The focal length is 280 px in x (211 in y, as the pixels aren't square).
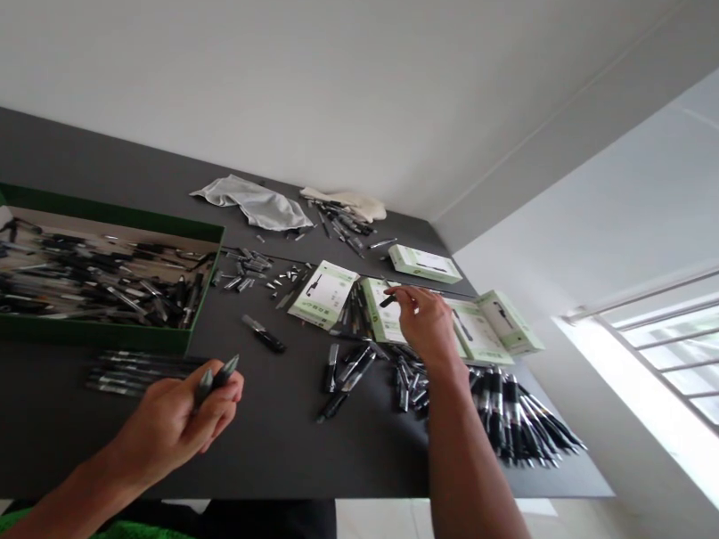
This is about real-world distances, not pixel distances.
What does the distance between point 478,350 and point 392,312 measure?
0.515ft

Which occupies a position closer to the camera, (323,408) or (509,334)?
(323,408)

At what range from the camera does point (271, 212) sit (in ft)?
1.881

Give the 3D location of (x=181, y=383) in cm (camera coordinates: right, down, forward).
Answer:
(-12.7, 11.0, 17.6)

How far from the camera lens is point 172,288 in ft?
1.089

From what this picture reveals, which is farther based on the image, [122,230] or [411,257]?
[411,257]

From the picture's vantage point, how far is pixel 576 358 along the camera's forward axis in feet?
5.847

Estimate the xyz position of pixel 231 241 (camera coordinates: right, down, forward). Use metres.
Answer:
(-0.233, -0.069, 0.471)

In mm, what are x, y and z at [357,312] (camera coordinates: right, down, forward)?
(-5, 98, 484)

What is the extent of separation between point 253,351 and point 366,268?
1.038 feet

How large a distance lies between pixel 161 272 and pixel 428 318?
384 millimetres

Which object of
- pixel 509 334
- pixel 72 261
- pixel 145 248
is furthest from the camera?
pixel 509 334

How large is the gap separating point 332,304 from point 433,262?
330 millimetres

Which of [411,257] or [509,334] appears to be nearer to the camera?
[509,334]

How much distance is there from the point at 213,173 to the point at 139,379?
62.8cm

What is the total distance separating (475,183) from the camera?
0.864 meters

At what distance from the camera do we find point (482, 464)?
308 mm

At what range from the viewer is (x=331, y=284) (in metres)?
0.472

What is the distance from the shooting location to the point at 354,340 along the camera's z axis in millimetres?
423

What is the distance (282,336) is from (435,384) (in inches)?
7.92

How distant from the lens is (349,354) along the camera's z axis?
396mm

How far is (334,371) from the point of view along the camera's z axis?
36.4 centimetres

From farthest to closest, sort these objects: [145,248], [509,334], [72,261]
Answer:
[509,334] > [145,248] > [72,261]
